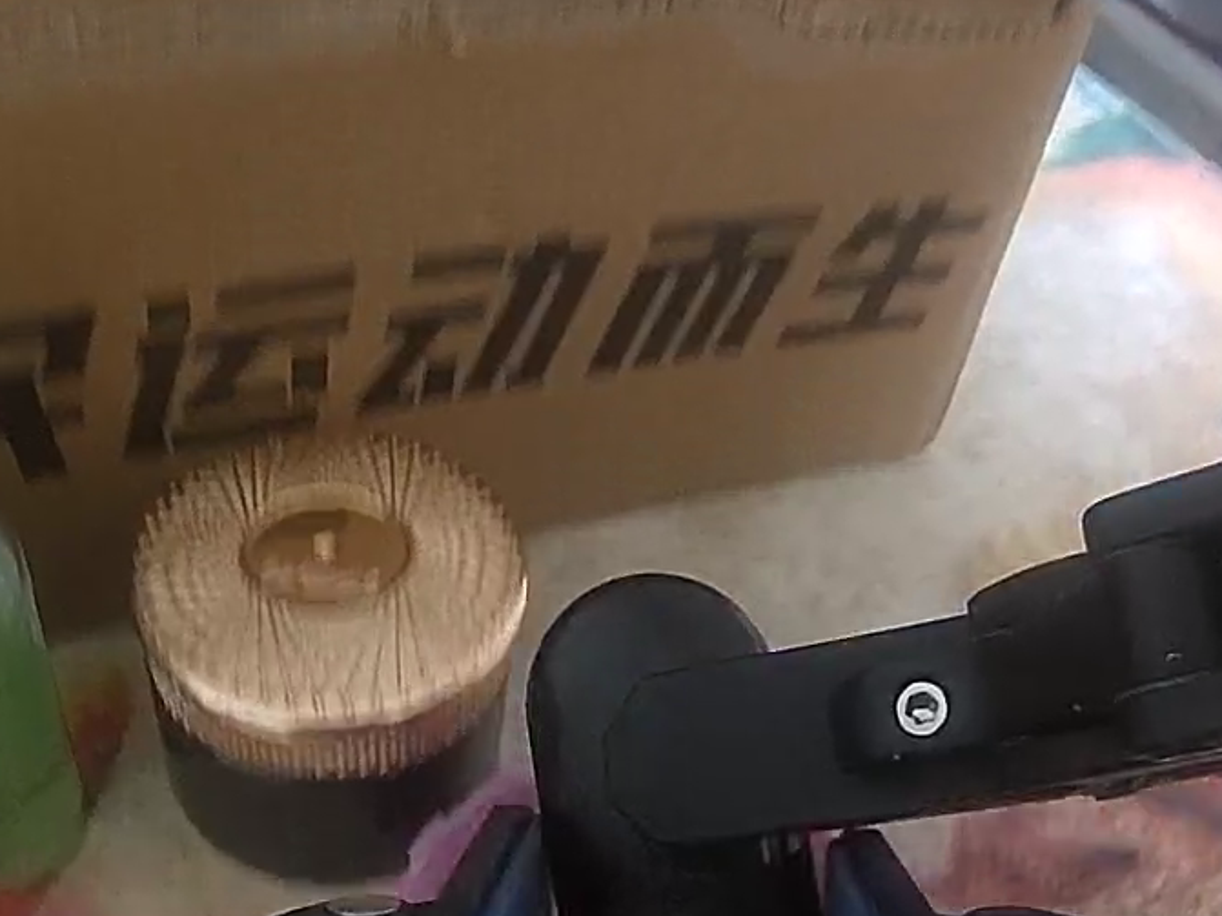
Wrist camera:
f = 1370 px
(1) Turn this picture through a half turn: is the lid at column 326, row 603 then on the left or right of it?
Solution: right
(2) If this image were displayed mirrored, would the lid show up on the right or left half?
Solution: right
